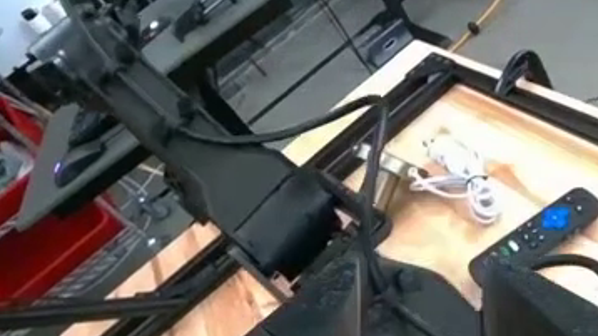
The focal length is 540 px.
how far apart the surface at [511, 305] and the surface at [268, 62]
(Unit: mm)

approx. 3512 mm

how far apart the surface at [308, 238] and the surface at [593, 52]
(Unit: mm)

approx. 2032 mm

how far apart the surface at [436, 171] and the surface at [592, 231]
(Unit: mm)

approx. 220 mm

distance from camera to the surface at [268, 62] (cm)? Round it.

approx. 352 cm

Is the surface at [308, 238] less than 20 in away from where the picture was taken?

yes

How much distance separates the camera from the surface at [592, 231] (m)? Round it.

approx. 0.48 m

